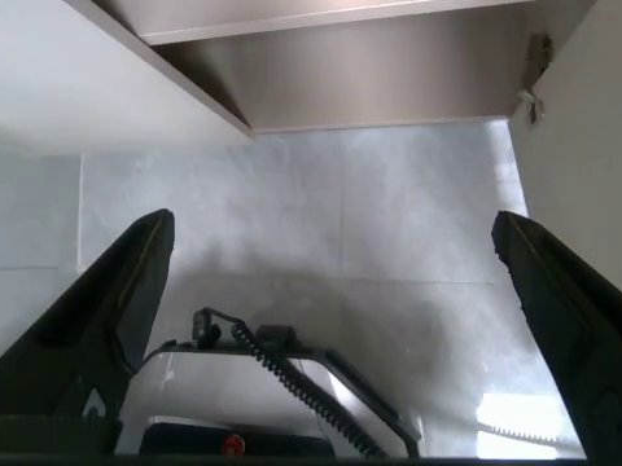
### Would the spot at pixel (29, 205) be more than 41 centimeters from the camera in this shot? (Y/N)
Y

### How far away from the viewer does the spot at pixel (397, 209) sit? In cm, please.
72.2 centimeters

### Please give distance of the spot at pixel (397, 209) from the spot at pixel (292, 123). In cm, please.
22.9 centimeters

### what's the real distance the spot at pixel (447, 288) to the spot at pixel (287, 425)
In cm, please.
34.1 centimeters

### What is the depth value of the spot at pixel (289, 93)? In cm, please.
63.2 centimeters

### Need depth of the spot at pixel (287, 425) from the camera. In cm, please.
51.9 centimeters

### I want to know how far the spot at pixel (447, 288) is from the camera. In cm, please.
69.4 centimeters

